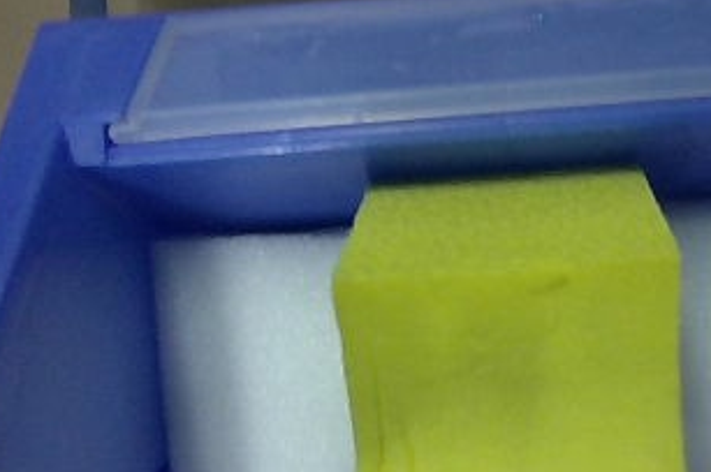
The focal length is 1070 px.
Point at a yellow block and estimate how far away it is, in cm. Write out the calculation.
Location: (506, 306)
Edges: (349, 399), (680, 380)
Size in the image = √((680 - 349)² + (399 - 380)²) = 332 px
Physical size ≈ 5.9 cm
Distance = focal length × physical size / size in the image = 1070 × 5.9 / 332 = 19.0 cm
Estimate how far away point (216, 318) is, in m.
0.24
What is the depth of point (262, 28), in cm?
22.9
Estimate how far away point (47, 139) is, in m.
0.21
